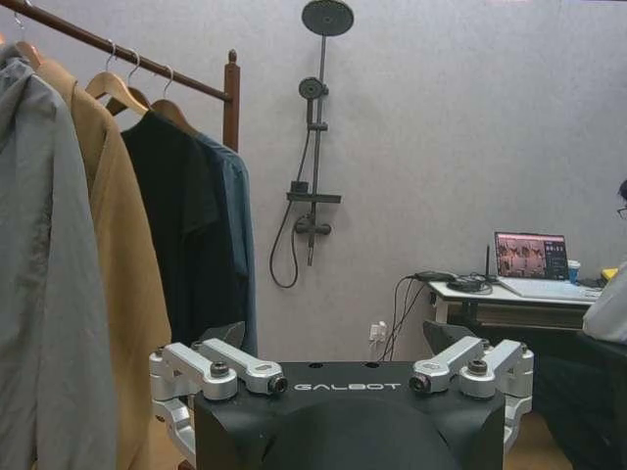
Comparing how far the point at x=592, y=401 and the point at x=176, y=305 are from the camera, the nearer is the point at x=176, y=305.
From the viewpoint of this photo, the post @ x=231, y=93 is 120 cm away.
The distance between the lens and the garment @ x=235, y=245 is 92 cm.
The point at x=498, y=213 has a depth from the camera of 201 cm.
